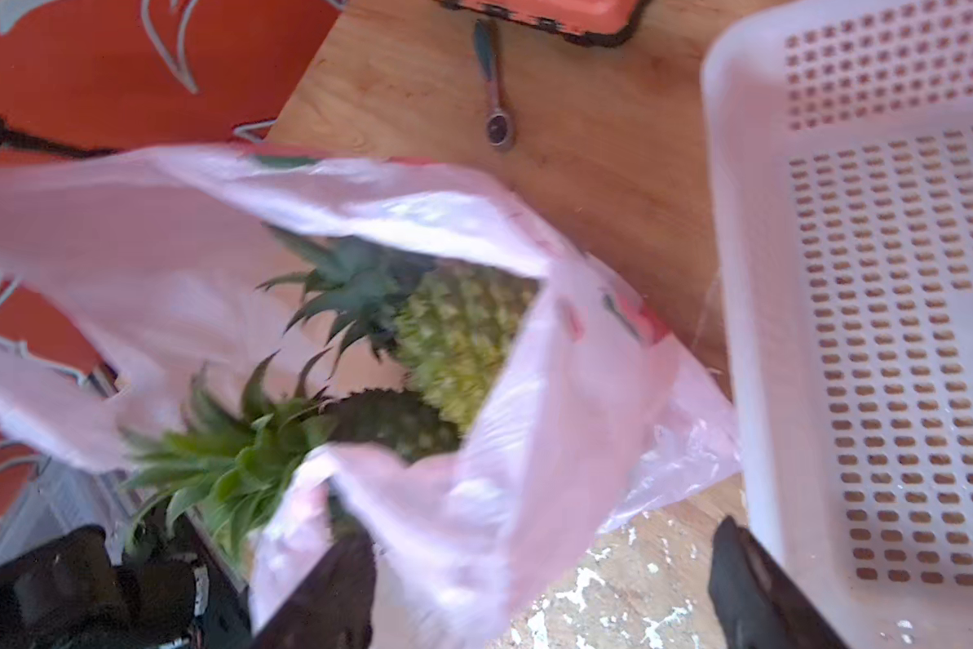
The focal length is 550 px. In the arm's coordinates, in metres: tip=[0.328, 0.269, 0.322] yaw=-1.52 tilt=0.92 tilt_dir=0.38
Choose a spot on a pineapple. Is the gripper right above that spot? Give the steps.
Pineapple: pixel (412, 326)
Spot straight below the gripper: (731, 513)
Gap right in the picture ~ -0.172 m
Gap up in the picture ~ 0.102 m
Picture right, in the arm's axes = (cos(yaw), sin(yaw)) = (cos(-1.52), sin(-1.52)) = (0.051, -0.999)
Picture up, in the arm's axes = (-sin(yaw), cos(yaw)) = (0.999, 0.051)
Move = gap right * picture right + gap up * picture up = -0.172 * (0.051, -0.999) + 0.102 * (0.999, 0.051) = (0.093, 0.177) m
New position = tip + move = (0.328, 0.269) + (0.093, 0.177) = (0.421, 0.446) m
Length of the move = sqrt(0.093**2 + 0.177**2) = 0.200 m
Lined up (within 0.02 m)? 0.200 >= 0.02, so no
